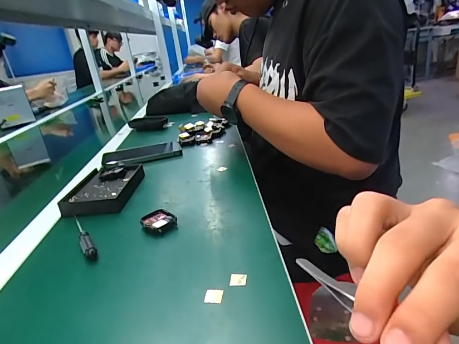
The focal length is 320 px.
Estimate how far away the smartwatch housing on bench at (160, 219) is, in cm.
40.9
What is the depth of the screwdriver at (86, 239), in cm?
40.8
